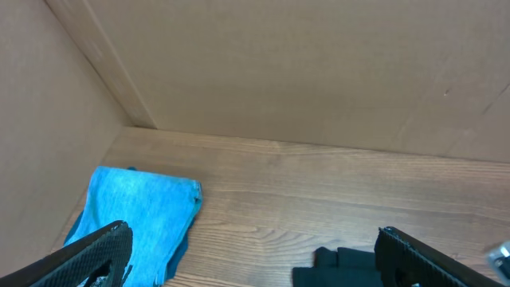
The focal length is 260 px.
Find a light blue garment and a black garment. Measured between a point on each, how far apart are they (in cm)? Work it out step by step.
Light blue garment: at (153, 200), depth ≈ 55.5 cm
Black garment: at (344, 266), depth ≈ 52.4 cm
Gap across the image ≈ 42.1 cm
Depth gap = 55.5 − 52.4 = 3.1 cm
Total distance = √(gap across the image² + depth gap²) = √(42.1² + 3.1²) = 42.2 cm
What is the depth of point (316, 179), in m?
0.668
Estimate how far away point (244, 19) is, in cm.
46.1
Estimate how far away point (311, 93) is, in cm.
58.1
